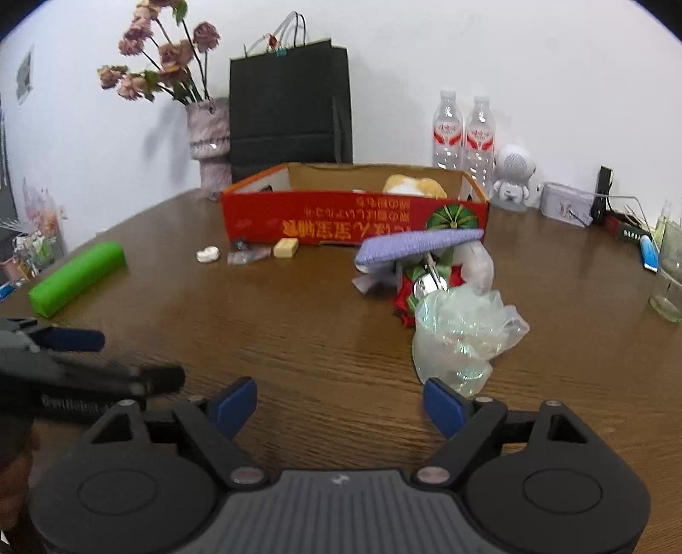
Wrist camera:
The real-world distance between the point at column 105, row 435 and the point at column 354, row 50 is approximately 73.8 cm.
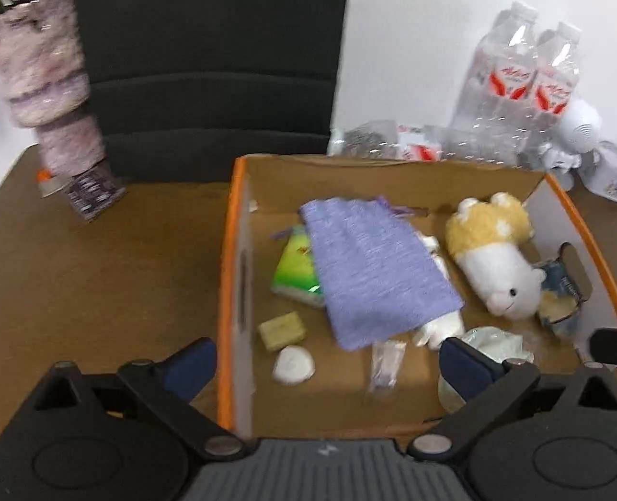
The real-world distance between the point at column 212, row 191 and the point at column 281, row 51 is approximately 16.4 cm.
